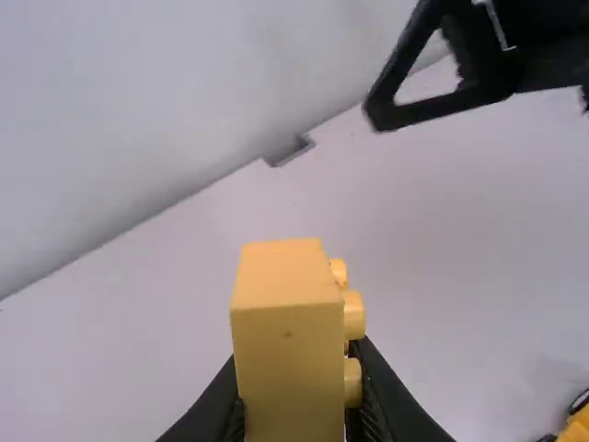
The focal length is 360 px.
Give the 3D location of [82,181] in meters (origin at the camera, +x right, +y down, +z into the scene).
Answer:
(-0.225, -0.044, 0.365)

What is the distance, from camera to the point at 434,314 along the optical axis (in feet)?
0.97

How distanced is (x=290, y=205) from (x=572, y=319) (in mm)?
271

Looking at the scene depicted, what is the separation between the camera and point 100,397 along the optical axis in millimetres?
286

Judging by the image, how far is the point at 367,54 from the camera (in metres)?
0.48

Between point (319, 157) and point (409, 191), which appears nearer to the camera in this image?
point (409, 191)

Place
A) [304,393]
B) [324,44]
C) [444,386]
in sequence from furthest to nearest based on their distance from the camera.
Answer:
1. [324,44]
2. [444,386]
3. [304,393]

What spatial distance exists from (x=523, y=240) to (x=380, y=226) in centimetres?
13.0

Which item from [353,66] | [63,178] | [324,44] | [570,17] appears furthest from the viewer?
[353,66]

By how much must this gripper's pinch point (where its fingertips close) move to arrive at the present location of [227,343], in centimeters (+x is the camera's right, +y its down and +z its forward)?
(-6.3, 6.6, 20.7)

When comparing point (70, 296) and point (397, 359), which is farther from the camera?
point (70, 296)

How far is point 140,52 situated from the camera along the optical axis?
1.074 feet

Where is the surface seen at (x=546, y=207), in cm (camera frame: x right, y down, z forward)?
(23.9, -1.7, 35.0)

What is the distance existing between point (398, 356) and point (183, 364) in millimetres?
174

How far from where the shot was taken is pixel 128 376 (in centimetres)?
29.4

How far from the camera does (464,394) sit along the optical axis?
25.6cm

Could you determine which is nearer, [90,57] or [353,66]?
[90,57]

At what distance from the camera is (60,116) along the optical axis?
0.32m

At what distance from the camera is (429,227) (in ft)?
1.15

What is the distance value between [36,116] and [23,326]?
0.20 metres

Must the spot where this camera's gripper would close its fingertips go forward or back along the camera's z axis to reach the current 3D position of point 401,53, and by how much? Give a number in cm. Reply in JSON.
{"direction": "forward", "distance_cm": 5.8}

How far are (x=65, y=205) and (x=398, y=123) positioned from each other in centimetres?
35.6

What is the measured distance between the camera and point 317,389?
71mm

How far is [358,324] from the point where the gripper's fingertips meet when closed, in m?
0.02

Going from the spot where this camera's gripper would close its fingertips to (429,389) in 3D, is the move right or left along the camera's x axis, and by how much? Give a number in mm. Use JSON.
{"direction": "right", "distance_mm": 92}

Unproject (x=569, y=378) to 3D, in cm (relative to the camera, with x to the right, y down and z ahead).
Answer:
(19.0, 11.0, 25.4)

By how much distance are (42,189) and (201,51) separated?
20.6cm
